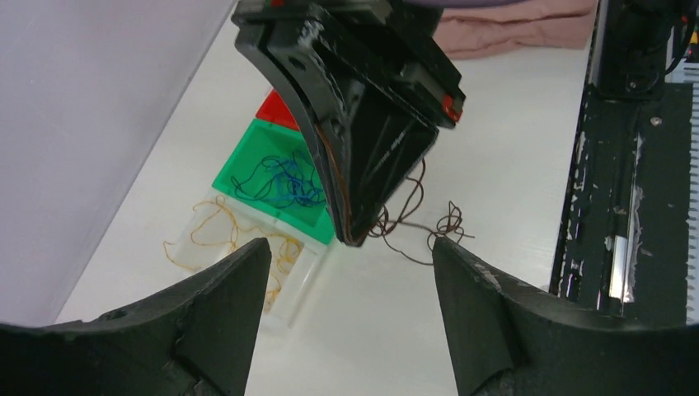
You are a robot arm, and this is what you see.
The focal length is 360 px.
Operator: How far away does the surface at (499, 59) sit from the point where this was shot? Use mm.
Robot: 534
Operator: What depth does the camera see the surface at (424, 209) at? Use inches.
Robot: 18.8
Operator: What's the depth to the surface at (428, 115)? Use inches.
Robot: 6.9
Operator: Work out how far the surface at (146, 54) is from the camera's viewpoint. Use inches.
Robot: 26.2
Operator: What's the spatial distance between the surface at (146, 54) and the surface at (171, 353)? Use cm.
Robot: 75.9
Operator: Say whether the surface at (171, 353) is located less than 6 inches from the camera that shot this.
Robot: yep
